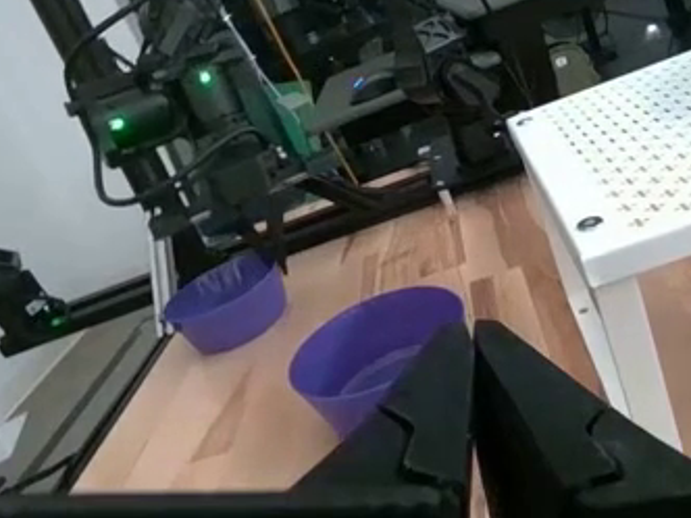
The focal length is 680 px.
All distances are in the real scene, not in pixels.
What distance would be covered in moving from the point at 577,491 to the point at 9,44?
3.519m

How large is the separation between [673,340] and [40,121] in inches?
128.35

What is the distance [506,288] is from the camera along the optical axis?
1.716 feet

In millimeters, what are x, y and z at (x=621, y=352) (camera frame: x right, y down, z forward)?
(99, 33, 235)

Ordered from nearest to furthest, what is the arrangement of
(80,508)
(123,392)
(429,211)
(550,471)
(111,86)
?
1. (80,508)
2. (550,471)
3. (111,86)
4. (123,392)
5. (429,211)

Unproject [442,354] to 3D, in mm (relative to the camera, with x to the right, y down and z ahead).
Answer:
(13, 13, 90)

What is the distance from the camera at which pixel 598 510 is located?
0.175 ft

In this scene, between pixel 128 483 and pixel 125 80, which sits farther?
pixel 125 80

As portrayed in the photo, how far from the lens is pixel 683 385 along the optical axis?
34.5 centimetres

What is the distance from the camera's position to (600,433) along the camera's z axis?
66mm

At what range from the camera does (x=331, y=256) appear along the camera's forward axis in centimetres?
75.2

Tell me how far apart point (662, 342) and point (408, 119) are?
765 mm

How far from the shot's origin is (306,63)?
11.317 feet

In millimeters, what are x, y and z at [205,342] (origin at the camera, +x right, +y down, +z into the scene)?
(-127, 76, 644)

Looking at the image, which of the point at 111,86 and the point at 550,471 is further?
the point at 111,86

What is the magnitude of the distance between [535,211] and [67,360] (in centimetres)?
340.6

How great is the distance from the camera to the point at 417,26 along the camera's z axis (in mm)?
711

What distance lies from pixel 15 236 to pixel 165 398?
9.148 feet

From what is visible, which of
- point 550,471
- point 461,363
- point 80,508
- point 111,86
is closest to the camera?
point 80,508

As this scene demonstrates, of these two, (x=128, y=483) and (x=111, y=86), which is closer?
(x=128, y=483)

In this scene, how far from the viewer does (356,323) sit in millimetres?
487

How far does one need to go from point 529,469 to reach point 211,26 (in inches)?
23.69

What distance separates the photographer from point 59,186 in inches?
126.41
